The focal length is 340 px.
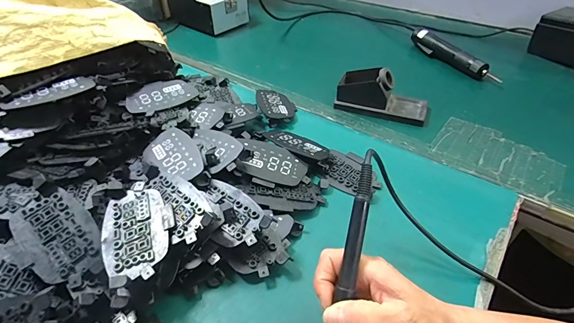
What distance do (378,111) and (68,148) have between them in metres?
0.454

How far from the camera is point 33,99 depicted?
427mm

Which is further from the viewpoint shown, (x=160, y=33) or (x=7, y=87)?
(x=160, y=33)

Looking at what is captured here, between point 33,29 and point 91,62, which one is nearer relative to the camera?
point 33,29

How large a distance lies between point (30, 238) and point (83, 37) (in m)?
0.288

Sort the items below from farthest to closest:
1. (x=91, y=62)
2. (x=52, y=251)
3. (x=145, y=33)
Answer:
(x=145, y=33) > (x=91, y=62) > (x=52, y=251)

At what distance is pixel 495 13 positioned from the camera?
107.1 cm

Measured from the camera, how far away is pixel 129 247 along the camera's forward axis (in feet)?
1.082

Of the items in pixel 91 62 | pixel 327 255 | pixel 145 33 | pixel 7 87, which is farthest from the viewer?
pixel 145 33

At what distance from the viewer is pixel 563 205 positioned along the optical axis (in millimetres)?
423

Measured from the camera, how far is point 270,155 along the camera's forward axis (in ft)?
1.499

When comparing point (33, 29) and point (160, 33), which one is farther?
point (160, 33)

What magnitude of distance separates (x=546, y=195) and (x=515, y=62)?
41.8cm

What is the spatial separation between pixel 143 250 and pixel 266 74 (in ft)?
1.569

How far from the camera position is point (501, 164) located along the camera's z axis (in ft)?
1.591

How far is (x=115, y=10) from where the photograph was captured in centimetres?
54.0

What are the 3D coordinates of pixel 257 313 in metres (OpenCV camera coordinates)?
(-0.029, 0.148, 0.339)

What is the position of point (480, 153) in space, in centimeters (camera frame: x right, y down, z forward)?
(29.0, -1.3, 50.6)

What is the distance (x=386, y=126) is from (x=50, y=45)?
0.500 meters

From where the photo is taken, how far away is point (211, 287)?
1.174ft

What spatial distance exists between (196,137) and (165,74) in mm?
206

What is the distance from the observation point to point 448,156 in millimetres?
501

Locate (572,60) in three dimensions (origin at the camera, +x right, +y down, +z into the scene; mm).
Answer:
(581, -206, 677)
